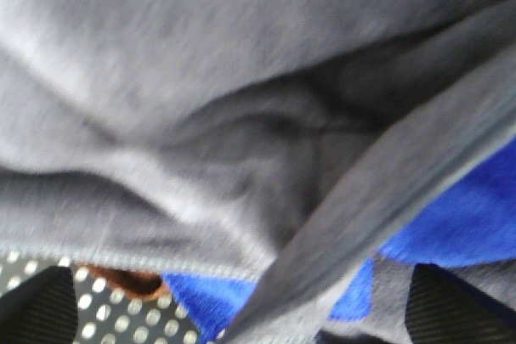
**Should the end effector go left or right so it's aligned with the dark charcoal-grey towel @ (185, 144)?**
left

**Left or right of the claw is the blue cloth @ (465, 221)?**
right

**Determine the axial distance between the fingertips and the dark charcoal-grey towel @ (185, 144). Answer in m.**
0.013 metres

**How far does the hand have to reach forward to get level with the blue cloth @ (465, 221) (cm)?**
1.3 centimetres

